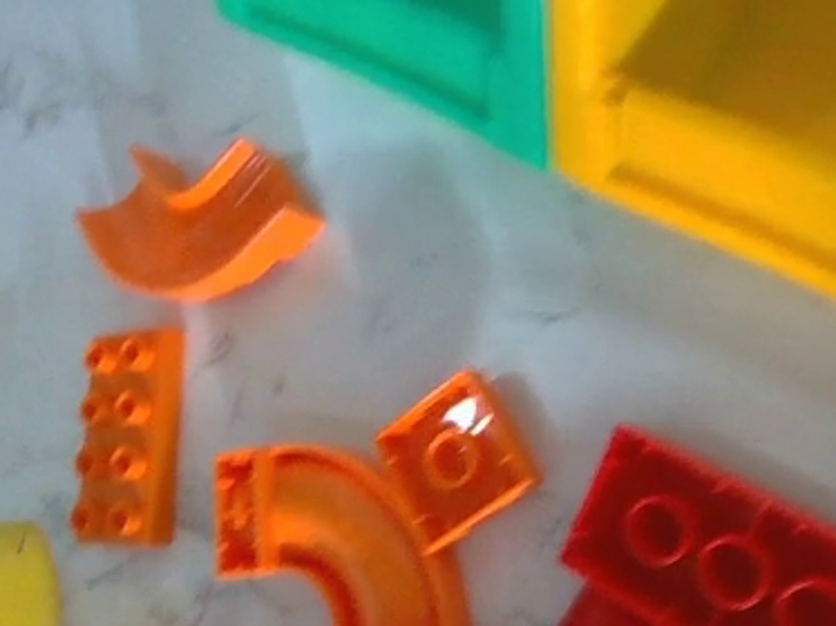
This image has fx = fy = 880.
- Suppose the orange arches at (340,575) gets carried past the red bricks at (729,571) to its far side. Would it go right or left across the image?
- Right
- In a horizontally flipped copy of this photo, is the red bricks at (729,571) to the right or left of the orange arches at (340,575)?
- Left
